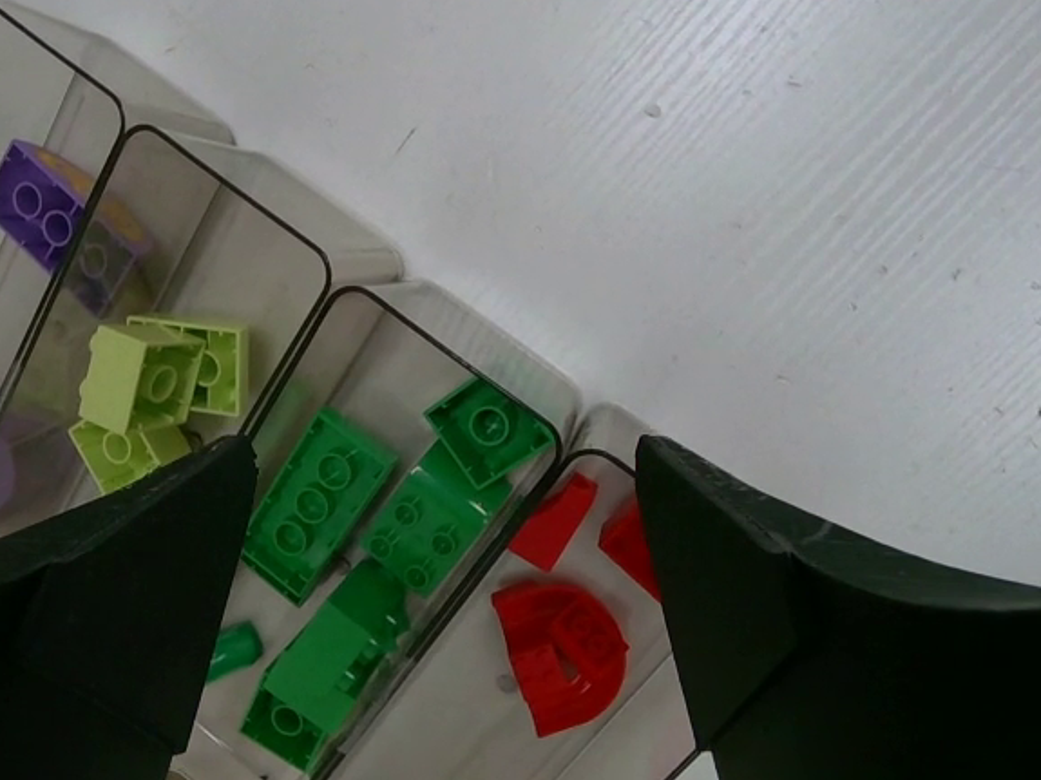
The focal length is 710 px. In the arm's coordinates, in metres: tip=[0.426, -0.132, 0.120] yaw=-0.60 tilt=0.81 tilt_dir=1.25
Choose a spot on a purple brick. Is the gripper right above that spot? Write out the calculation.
Purple brick: at (37, 207)
Where the gripper would land: (519, 394)
Error right in the picture ≈ -0.181 m
Error up in the picture ≈ 0.066 m
Picture right, in the arm's axes = (cos(yaw), sin(yaw)) = (cos(-0.60), sin(-0.60)) = (0.825, -0.565)
Picture up, in the arm's axes = (-sin(yaw), cos(yaw)) = (0.565, 0.825)
Move = error right × picture right + error up × picture up = -0.181 × (0.825, -0.565) + 0.066 × (0.565, 0.825) = (-0.112, 0.157) m
New position = tip + move = (0.426, -0.132) + (-0.112, 0.157) = (0.314, 0.025) m
Length of the move = √((-0.112)² + 0.157²) = 0.193 m
Lined up (within 0.02 m)? 0.193 ≥ 0.02, so no
